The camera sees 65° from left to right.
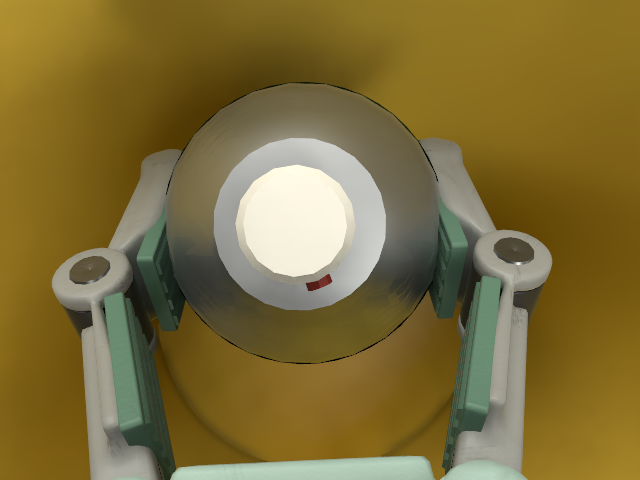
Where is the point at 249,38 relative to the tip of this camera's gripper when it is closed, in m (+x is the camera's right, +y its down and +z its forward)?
(-0.019, -0.057, 0.029)

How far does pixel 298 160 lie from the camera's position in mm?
93

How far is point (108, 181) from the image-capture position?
209 mm

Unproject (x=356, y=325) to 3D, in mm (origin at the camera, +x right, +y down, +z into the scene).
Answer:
(8, 18, 104)

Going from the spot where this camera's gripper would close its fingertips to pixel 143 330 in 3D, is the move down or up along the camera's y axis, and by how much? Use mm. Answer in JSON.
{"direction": "down", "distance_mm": 29}

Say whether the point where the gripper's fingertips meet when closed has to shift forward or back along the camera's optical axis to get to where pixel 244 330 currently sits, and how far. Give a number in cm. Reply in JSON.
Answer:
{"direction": "back", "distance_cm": 3.1}

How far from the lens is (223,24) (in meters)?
0.15

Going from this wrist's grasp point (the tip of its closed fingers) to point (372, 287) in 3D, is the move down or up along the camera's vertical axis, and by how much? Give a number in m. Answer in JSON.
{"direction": "down", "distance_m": 0.019}

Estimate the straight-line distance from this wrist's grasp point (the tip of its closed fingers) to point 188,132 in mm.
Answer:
109

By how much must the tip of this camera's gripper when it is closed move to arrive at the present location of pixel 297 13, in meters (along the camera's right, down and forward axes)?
(-0.003, -0.060, 0.017)

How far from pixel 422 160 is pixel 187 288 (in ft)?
0.19

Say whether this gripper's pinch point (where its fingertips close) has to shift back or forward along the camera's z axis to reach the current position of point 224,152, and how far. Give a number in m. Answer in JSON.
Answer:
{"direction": "back", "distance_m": 0.036}

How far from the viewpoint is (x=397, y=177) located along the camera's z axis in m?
0.10

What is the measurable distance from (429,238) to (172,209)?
0.178 feet

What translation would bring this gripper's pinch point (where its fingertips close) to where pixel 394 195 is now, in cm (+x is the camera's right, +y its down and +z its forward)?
(1.9, 0.1, -3.6)

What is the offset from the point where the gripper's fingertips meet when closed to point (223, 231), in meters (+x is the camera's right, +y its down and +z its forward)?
(-0.014, 0.008, -0.043)

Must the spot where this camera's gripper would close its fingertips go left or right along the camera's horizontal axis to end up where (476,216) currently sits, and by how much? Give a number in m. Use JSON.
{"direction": "right", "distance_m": 0.039}

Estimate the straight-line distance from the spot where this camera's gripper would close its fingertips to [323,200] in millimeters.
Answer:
62

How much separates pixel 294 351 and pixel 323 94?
54 millimetres

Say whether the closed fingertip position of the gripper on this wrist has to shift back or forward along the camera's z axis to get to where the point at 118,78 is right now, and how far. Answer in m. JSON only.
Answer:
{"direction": "forward", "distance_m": 0.023}
